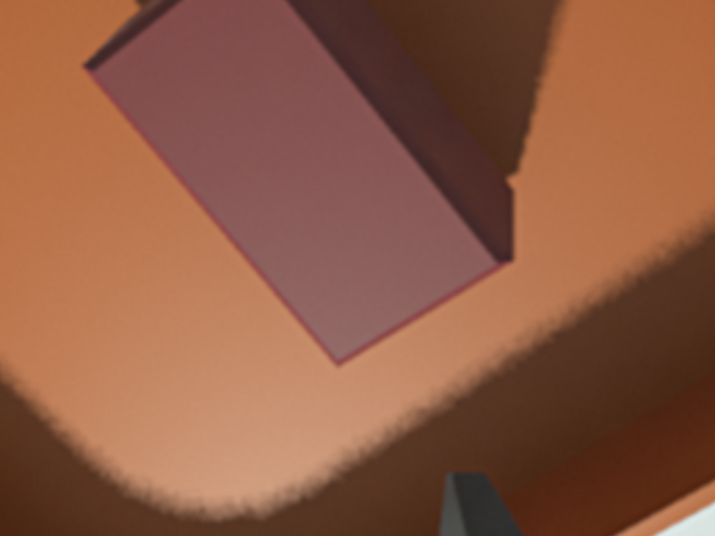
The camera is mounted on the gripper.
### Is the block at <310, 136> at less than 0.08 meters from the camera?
no

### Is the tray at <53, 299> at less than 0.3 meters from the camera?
yes

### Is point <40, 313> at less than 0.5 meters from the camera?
yes

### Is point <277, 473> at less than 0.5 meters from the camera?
yes

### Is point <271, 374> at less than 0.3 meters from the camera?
yes

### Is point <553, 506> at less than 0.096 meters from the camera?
no

